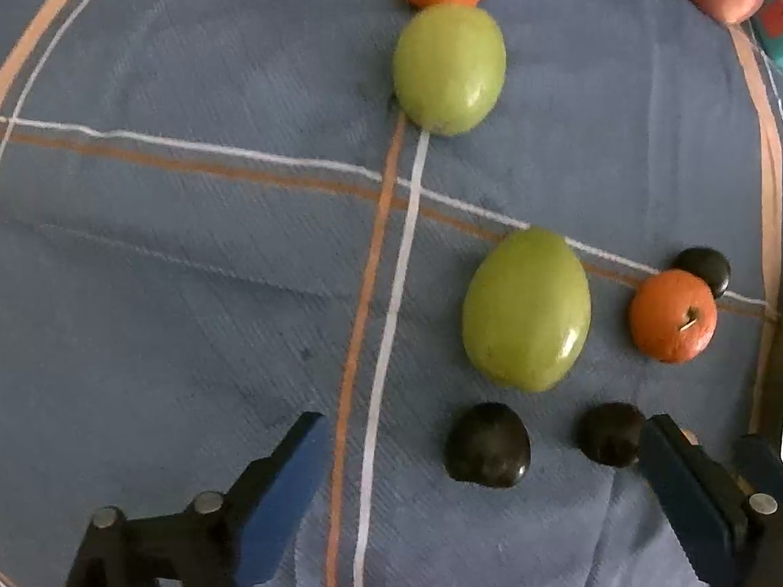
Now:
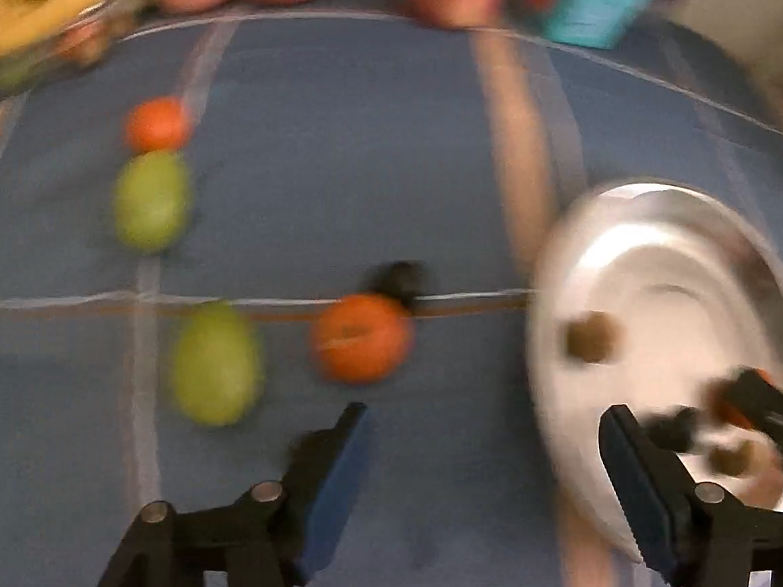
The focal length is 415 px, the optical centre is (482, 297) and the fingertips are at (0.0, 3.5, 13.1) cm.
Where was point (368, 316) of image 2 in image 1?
[706, 302]
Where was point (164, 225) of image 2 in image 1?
[477, 104]
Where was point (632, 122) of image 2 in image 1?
out of view
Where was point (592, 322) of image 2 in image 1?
out of view
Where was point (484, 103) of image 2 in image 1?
[755, 113]
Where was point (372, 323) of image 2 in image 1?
[706, 309]
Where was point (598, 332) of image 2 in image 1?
out of view
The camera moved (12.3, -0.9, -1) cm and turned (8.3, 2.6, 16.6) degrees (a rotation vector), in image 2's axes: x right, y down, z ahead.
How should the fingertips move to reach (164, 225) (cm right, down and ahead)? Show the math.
Same point in image 1: (477, 104)
Lens distortion: too large to triangulate
Estimated depth ≈ 14.4 cm
Right of the camera ≈ -14.3 cm
Down from the camera ≈ -3.3 cm
From the fingertips = (right, down, depth) - fingertips = (-14.3, -3.3, 14.4) - (0.0, 3.5, 13.1) = (-14.3, -6.8, 1.3) cm
Between the fingers? no
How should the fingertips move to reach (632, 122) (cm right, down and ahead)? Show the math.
Same point in image 1: out of view, so can't triangulate
Estimated depth ≈ 29.3 cm
Right of the camera ≈ 11.9 cm
Down from the camera ≈ -13.9 cm
From the fingertips = (right, down, depth) - fingertips = (11.9, -13.9, 29.3) - (0.0, 3.5, 13.1) = (11.9, -17.4, 16.2) cm
Between the fingers? no
